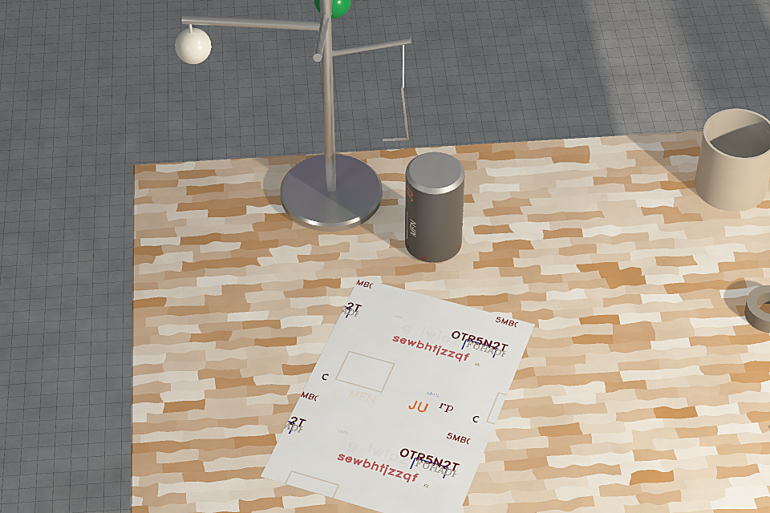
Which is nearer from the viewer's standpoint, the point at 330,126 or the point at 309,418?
the point at 309,418

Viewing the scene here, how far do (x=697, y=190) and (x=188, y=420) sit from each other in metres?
0.68

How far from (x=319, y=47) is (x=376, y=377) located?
0.38 m

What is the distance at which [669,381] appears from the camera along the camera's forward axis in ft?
6.75

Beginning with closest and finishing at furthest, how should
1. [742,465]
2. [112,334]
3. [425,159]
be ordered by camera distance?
[742,465], [425,159], [112,334]

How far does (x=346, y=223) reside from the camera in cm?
220.2

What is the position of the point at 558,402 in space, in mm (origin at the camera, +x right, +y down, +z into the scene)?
(187, 158, 2037)

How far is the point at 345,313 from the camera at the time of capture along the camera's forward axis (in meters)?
2.12

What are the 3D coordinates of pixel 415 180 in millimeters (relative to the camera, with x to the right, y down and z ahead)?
(33, -84, 2094)

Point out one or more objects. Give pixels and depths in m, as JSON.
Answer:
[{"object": "can", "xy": [434, 207], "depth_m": 2.102}]

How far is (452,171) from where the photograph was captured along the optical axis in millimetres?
2104

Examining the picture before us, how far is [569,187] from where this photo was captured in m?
2.26

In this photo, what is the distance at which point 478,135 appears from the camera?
11.242 ft

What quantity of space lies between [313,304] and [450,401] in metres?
0.20

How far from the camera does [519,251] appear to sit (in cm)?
218.8

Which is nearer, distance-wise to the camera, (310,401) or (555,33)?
(310,401)

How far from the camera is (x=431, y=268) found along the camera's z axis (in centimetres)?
217.0

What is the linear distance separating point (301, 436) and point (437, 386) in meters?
0.16
